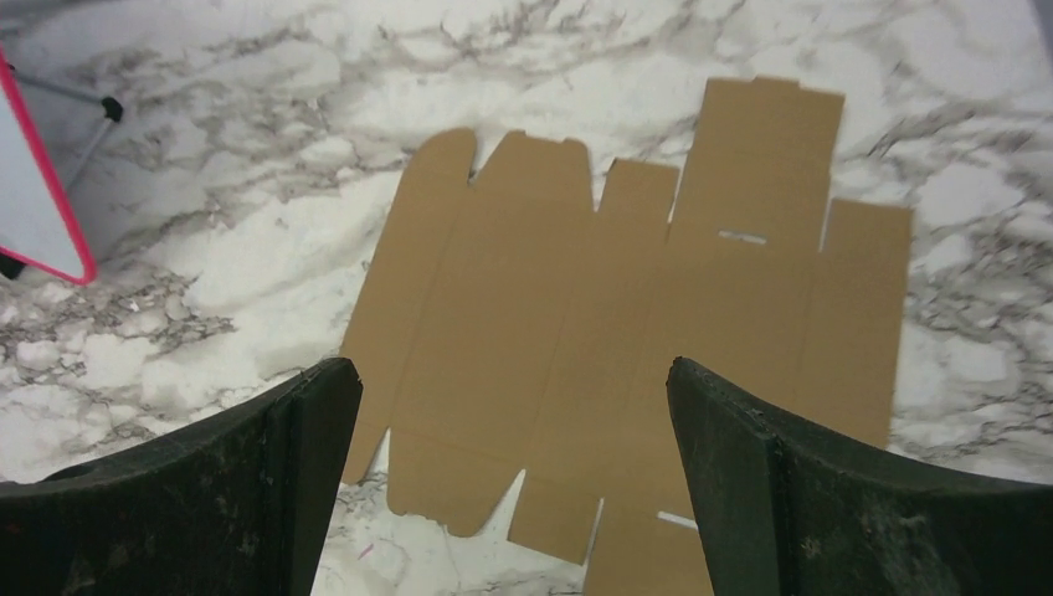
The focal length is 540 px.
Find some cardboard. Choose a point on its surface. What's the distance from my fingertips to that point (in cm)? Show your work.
Where the fingertips would meet: at (510, 369), depth ≈ 14.9 cm
Cardboard: at (535, 304), depth ≈ 35.0 cm
Ahead = object depth − fingertip depth = 35.0 − 14.9 = 20.1 cm
Right of the fingertips ≈ 0.9 cm
Down from the fingertips ≈ -1.7 cm
Distance = √(ahead² + right² + down²) = √(20.1² + 0.9² + (-1.7)²) = 20.2 cm
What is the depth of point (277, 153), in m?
0.42
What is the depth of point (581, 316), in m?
0.34
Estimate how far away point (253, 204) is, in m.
0.41
